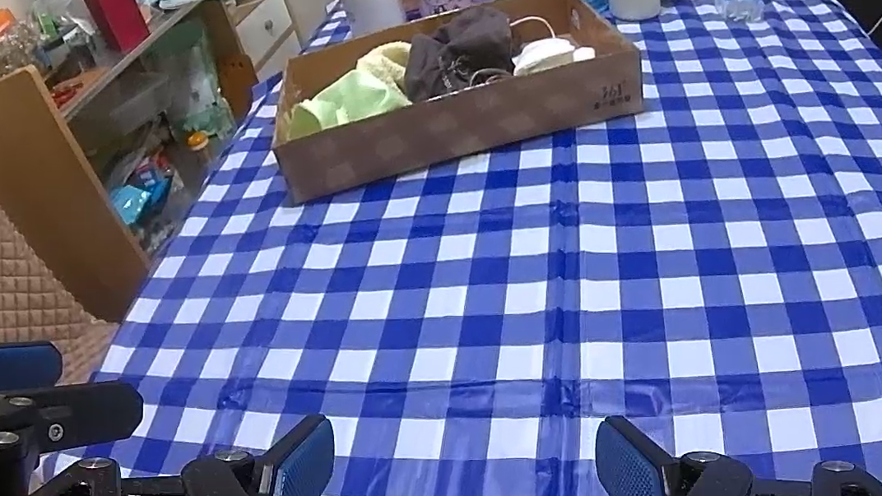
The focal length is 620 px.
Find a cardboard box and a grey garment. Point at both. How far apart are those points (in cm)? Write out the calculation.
Cardboard box: at (591, 90), depth ≈ 52.6 cm
Grey garment: at (473, 42), depth ≈ 56.2 cm
Difference across the image ≈ 12.1 cm
Depth difference = 56.2 - 52.6 = 3.6 cm
Total distance = sqrt(difference across the image^2 + depth difference^2) = sqrt(12.1^2 + 3.6^2) = 12.6 cm
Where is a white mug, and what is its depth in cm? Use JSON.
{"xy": [373, 2], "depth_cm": 75.9}
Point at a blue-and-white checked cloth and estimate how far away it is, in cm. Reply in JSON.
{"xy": [775, 269], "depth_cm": 38.9}
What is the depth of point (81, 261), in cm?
98.6
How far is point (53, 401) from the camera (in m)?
0.149
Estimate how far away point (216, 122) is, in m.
1.352
